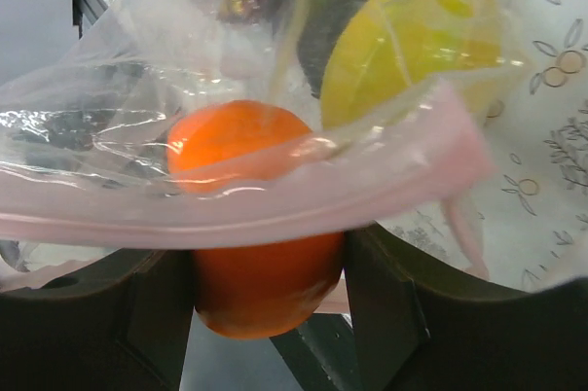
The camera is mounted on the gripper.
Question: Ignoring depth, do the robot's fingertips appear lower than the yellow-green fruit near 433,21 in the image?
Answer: Yes.

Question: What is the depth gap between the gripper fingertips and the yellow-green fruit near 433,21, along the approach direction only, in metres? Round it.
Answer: Moving straight along its axis, the tool tip reaches the level of the yellow-green fruit near 433,21 after 0.05 metres.

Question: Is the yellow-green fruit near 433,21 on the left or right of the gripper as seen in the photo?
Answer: With the gripper as reference, the yellow-green fruit near 433,21 sits to the right.

